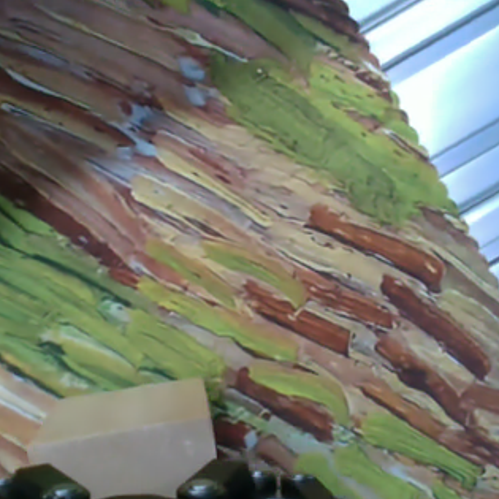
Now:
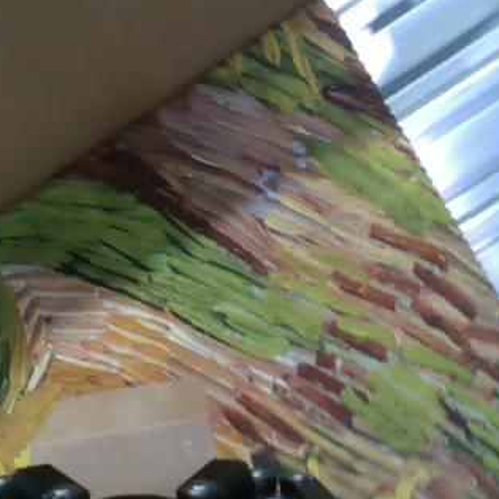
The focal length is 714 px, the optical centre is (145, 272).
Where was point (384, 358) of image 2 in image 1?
[327, 436]
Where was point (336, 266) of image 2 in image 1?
[251, 275]
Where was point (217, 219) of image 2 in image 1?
[52, 185]
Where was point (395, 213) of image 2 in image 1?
[352, 188]
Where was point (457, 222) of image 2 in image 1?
[458, 208]
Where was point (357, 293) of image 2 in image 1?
[284, 323]
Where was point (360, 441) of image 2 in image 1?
out of view
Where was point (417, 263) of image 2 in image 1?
[388, 276]
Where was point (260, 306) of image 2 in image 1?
[121, 336]
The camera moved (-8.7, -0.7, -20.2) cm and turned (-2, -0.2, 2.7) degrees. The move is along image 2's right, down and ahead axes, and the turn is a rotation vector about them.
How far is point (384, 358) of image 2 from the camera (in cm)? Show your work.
Same point in image 1: (327, 436)
Lens distortion: small
Corrected for the turn = (327, 436) rotated by (2, 0.2, -2.7) degrees = (335, 401)
Shift in x = 335 - 384 = -49 px
Pixels from centre = 335 - 145 = 190 px
Depth = (focal length * move right - pixels from centre * move ahead) / shift = (714 * (-8.7) - 190 * (-20.2)) / (-49) = (-6211.8 - (-3838)) / (-49) = -2373.8 / (-49) = 48.4 cm
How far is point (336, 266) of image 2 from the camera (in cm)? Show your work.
Same point in image 1: (251, 275)
Lens distortion: small
Corrected for the turn = (251, 275) rotated by (2, 0.2, -2.7) degrees = (253, 245)
Shift in x = 253 - 336 = -83 px
Pixels from centre = 253 - 145 = 108 px
Depth = (focal length * move right - pixels from centre * move ahead) / shift = (714 * (-8.7) - 108 * (-20.2)) / (-83) = (-6211.8 - (-2181.6)) / (-83) = -4030.2 / (-83) = 48.6 cm
